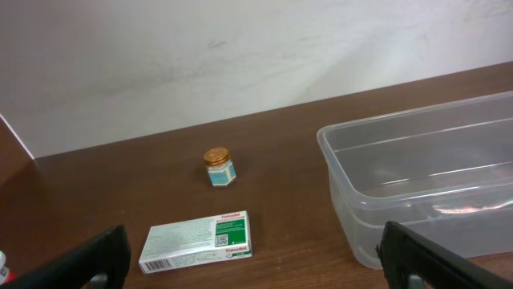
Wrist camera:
the container at (x=419, y=160) left or right of hand:
right
the small gold-lidded jar at (x=218, y=159) horizontal offset from tool tip:
0.058 metres to the left
forward gap from fingertips along the approach axis to the small gold-lidded jar at (x=218, y=159):
0.269 metres
gripper approach distance the container at (x=419, y=160):
0.212 metres
